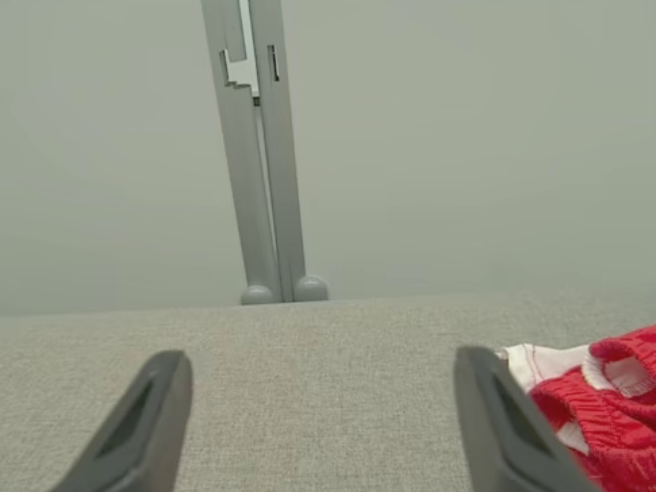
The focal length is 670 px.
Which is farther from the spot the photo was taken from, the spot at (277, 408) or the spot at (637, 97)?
The spot at (637, 97)
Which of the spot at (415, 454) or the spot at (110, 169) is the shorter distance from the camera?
The spot at (415, 454)
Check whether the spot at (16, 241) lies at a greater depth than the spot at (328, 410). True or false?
True
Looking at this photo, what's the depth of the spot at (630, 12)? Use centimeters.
Roughly 59.9 cm
